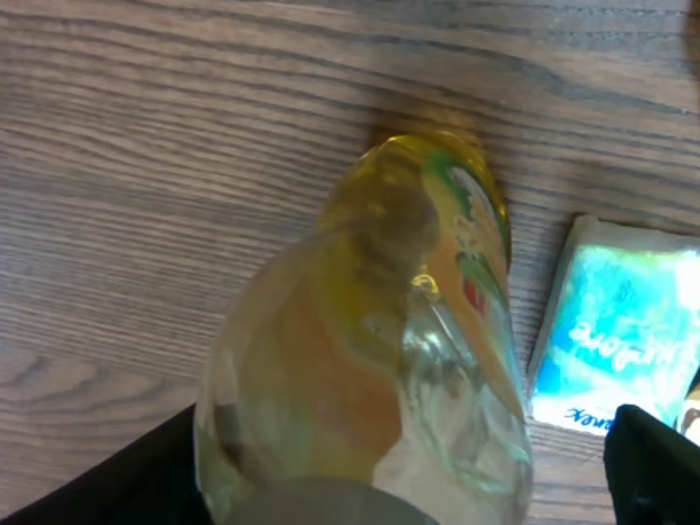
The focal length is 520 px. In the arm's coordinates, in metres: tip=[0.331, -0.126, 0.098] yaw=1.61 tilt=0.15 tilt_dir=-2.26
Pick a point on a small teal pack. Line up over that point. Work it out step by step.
Small teal pack: pixel (646, 281)
Going straight down, the gripper lands at: (451, 236)
Error right in the image ≈ 0.062 m
Error up in the image ≈ -0.001 m
Image right, in the arm's axes = (cos(yaw), sin(yaw)) = (cos(1.61), sin(1.61)) = (-0.039, 0.999)
Image up, in the arm's axes = (-sin(yaw), cos(yaw)) = (-0.999, -0.039)
Move = error right × image right + error up × image up = 0.062 × (-0.039, 0.999) + (-0.001) × (-0.999, -0.039) = (-0.001, 0.062) m
Target = tip + move = (0.331, -0.126) + (-0.001, 0.062) = (0.330, -0.064) m
Length of the move = √((-0.001)² + 0.062²) = 0.062 m
Lined up already (within 0.02 m)? 0.062 ≥ 0.02, so no
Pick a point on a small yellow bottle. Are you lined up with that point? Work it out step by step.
Small yellow bottle: pixel (360, 408)
Going straight down, the gripper lands at: (451, 236)
Error right in the image ≈ -0.005 m
Error up in the image ≈ 0.020 m, after correcting for the viewing angle (in raw pixels, the point is below the landing spot)
Image right, in the arm's axes = (cos(yaw), sin(yaw)) = (cos(1.61), sin(1.61)) = (-0.039, 0.999)
Image up, in the arm's axes = (-sin(yaw), cos(yaw)) = (-0.999, -0.039)
Move = error right × image right + error up × image up = -0.005 × (-0.039, 0.999) + 0.020 × (-0.999, -0.039) = (-0.020, -0.006) m
Target = tip + move = (0.331, -0.126) + (-0.020, -0.006) = (0.311, -0.132) m
Length of the move = √((-0.020)² + (-0.006)²) = 0.021 m
Lined up (within 0.02 m)? 0.021 ≥ 0.02, so no
